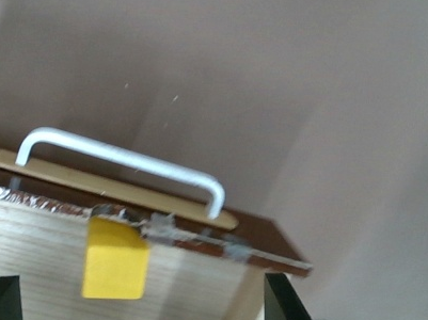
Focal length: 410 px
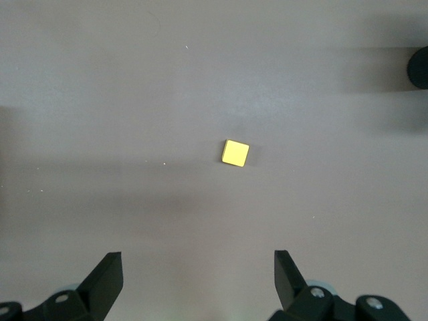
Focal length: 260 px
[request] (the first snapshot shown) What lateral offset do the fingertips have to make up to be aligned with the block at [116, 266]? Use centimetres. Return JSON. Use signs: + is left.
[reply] {"left_cm": 3.0}
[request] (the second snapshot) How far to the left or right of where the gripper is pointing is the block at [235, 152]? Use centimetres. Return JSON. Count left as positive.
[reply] {"left_cm": -5.9}
